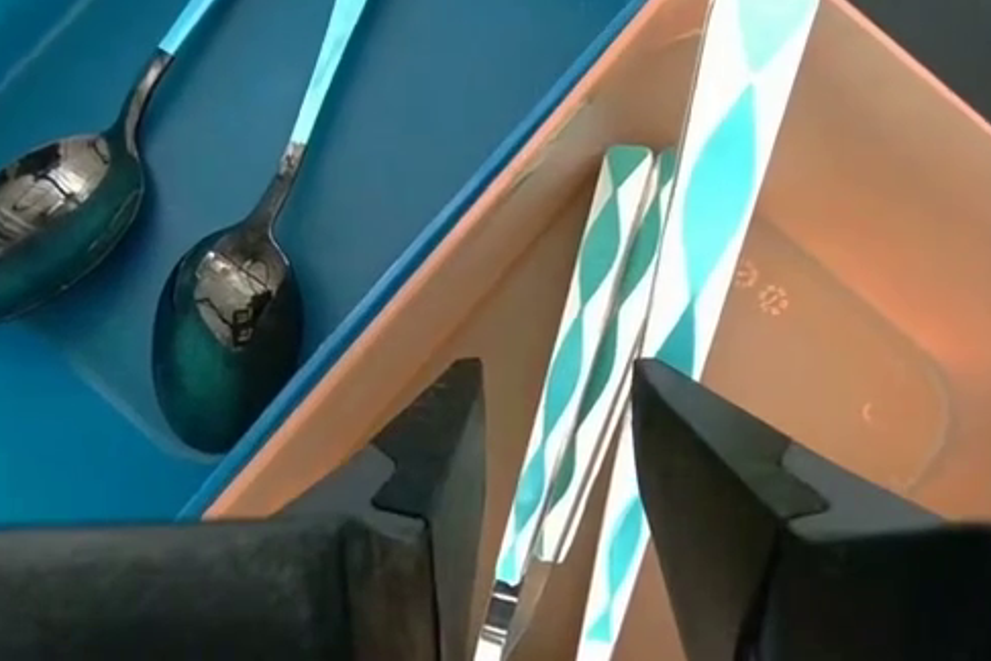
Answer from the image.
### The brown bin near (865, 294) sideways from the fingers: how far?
0.080 m right

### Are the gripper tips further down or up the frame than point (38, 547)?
up

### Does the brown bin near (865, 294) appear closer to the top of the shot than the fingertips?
yes

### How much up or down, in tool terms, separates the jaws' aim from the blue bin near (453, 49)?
0.055 m up

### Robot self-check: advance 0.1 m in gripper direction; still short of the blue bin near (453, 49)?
no

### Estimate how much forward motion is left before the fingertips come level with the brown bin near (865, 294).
0.056 m

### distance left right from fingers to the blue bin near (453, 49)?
0.022 m left

